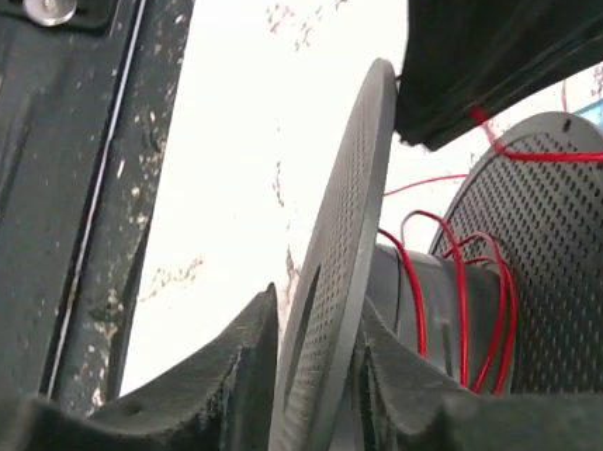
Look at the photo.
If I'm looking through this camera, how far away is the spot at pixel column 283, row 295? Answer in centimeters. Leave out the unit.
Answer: 30.6
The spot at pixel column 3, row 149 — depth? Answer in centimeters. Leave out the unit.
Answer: 31.7
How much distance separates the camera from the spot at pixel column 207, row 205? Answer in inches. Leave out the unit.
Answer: 12.6
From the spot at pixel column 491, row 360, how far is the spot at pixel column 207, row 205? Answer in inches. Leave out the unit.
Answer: 7.7
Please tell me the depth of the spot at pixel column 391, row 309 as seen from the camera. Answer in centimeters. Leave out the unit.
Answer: 17.2
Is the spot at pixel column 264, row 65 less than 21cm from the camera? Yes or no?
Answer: No
